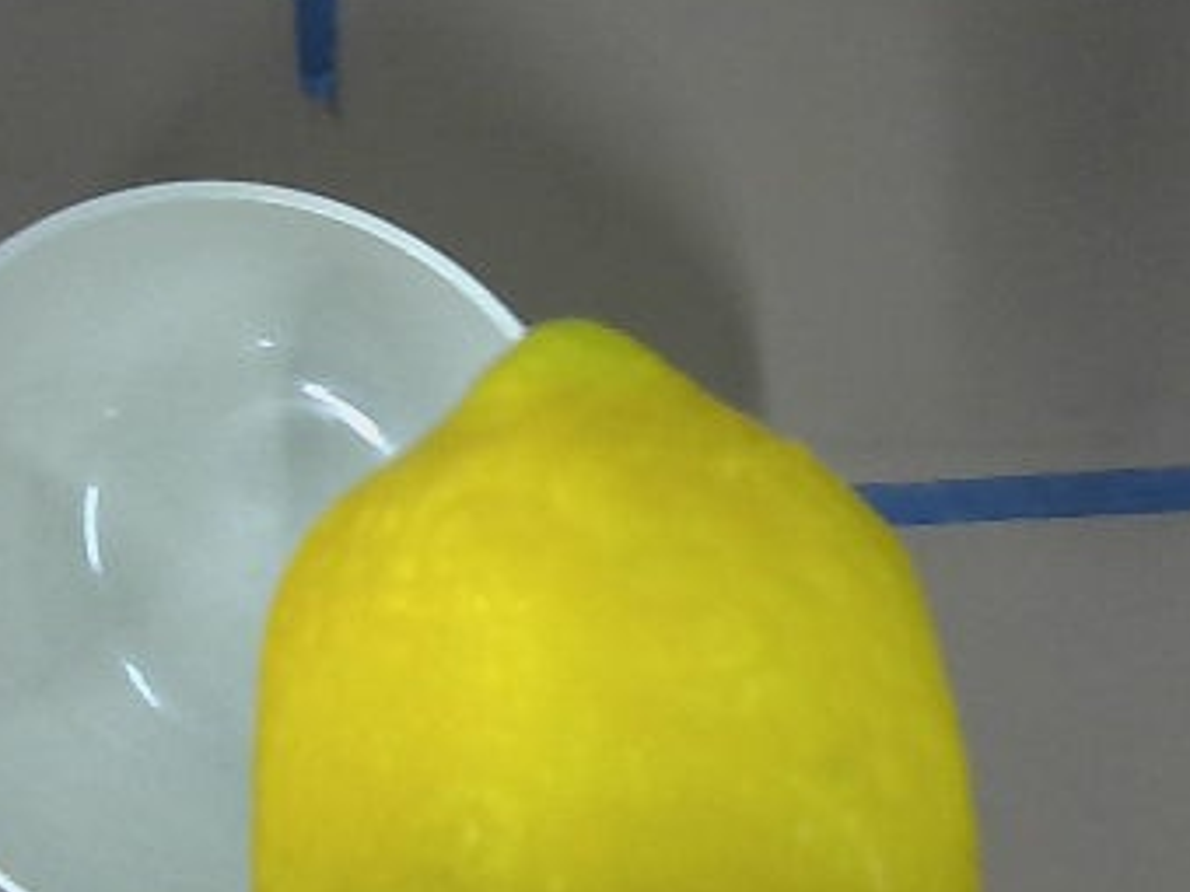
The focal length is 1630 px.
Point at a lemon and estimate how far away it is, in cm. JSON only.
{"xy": [614, 830], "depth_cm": 11.9}
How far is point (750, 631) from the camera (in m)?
0.12
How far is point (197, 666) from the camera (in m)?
0.38
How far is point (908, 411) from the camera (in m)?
0.36
